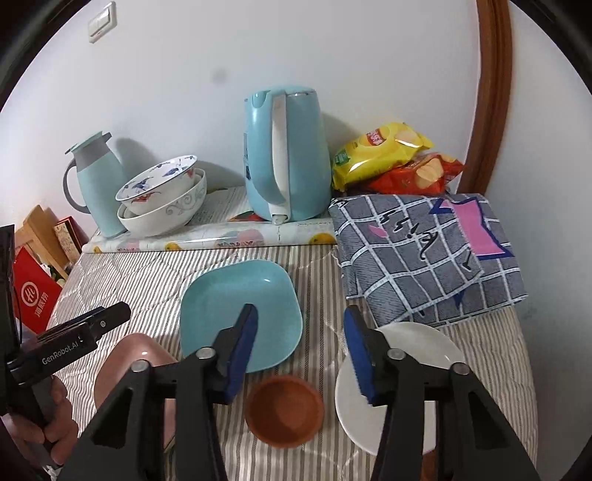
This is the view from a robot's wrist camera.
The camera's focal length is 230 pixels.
The spot at (424,208) or the spot at (235,216), farther from camera? The spot at (235,216) is farther.
In terms of depth, which comes first from the camera: the spot at (426,200) or the spot at (475,353)? I'd say the spot at (475,353).
Which one's nearer, the spot at (269,193) or the spot at (362,400)? The spot at (362,400) is in front.
Depth estimate for the spot at (215,382), please. I'd estimate 64 millimeters.
How far are the spot at (426,200) and the spot at (362,400) from each other? About 254 millimeters, straight-line.
The spot at (269,193) and the spot at (475,353): distance? About 328 millimeters, straight-line.
